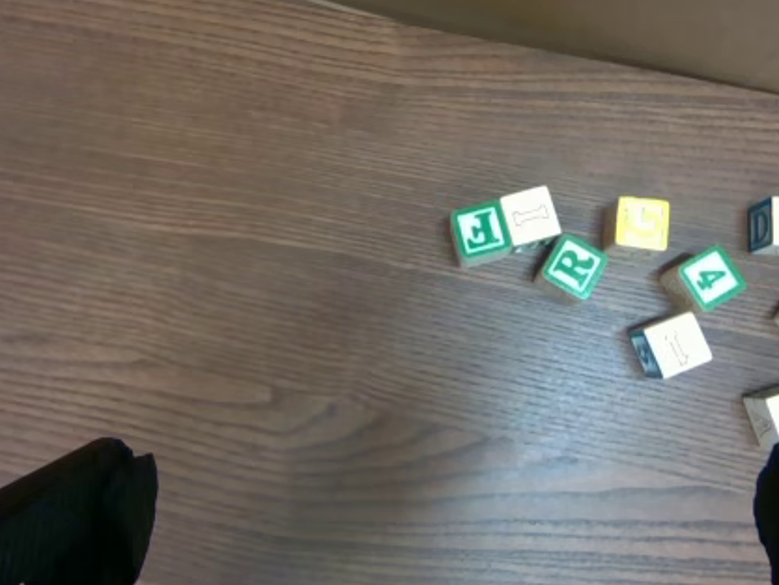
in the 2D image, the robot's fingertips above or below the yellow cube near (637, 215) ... below
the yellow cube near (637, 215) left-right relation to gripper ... right
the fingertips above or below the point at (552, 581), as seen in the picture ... above
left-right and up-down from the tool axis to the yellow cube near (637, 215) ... right 120 mm and down 61 mm
